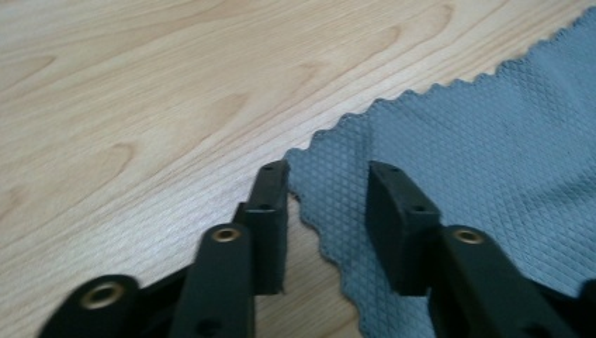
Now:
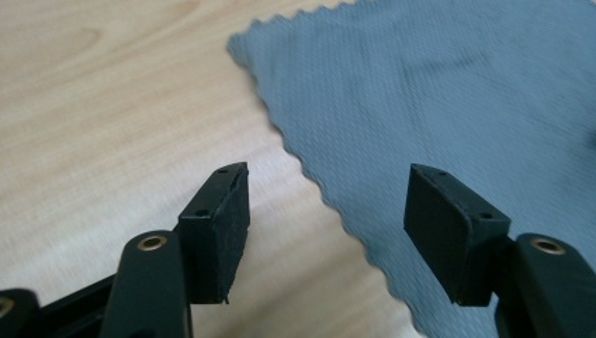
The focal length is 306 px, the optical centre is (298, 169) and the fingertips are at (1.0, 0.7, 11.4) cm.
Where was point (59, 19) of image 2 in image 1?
[92, 130]
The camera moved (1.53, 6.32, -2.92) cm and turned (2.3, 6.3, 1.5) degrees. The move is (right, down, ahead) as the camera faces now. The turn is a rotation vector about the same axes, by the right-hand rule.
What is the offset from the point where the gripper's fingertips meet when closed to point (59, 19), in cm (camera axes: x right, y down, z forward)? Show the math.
In image 1: (92, 130)
Lens distortion: small
With the camera's turn undone = (92, 130) rotated by (-2.3, -6.3, -1.5) degrees = (39, 146)
Shift in y = 146 - 19 = 127 px
Pixels from centre = 146 - 169 = -23 px
Depth = (focal length * move down - pixels from centre * move ahead) / shift = (306 * 6.32 - (-23) * (-2.92)) / 127 = (1933.92 - 67.16) / 127 = 1866.76 / 127 = 14.7 cm
Right of the camera = (x - centre x) * depth / focal length = (59 - 298) * 14.7 / 306 = -11.5 cm
Down from the camera = (y - centre y) * depth / focal length = (19 - 169) * 14.7 / 306 = -7.2 cm
Offset = (right, down, depth) - fingertips = (-11.5, -7.2, 14.7) - (1.0, 0.7, 11.4) = (-12.5, -7.9, 3.3) cm
Between the fingers? no
